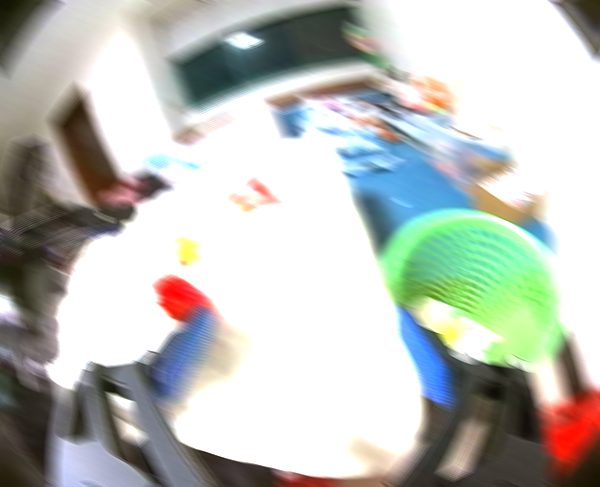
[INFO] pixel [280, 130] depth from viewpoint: 1544 millimeters
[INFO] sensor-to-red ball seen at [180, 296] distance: 245 millimeters
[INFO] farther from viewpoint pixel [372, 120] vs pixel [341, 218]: pixel [372, 120]
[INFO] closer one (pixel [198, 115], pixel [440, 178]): pixel [440, 178]
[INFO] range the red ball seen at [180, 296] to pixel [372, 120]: 1596 millimeters
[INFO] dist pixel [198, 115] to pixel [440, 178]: 2469 millimeters
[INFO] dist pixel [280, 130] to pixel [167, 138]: 1119 millimeters
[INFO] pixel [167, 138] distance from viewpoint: 1730 millimeters
